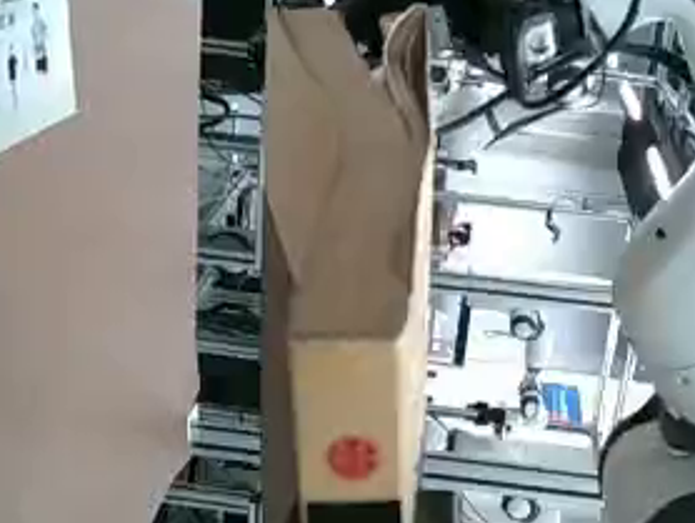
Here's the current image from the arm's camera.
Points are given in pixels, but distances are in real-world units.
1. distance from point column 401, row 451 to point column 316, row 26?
Estimated: 0.057 m.
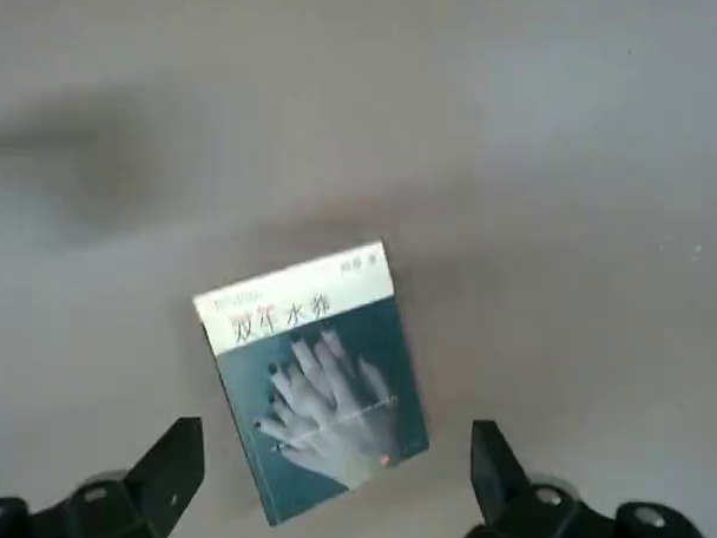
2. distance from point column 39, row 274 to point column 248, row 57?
Estimated: 0.246 m.
